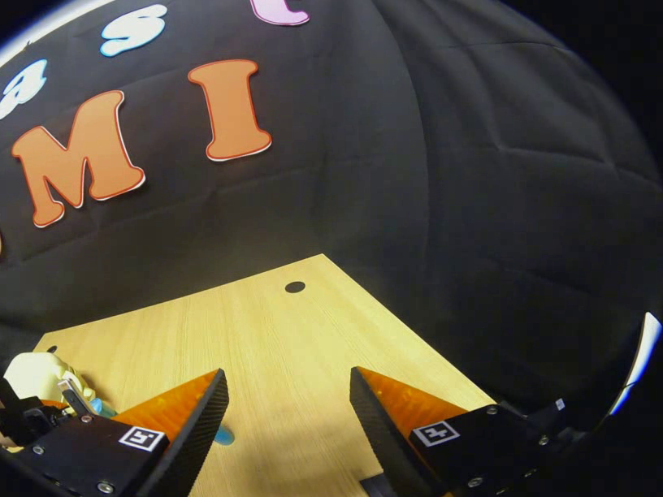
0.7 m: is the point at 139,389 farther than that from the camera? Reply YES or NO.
NO.
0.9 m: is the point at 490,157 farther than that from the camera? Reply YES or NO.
NO.
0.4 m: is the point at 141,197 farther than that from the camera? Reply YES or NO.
YES.
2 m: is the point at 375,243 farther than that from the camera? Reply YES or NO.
NO.
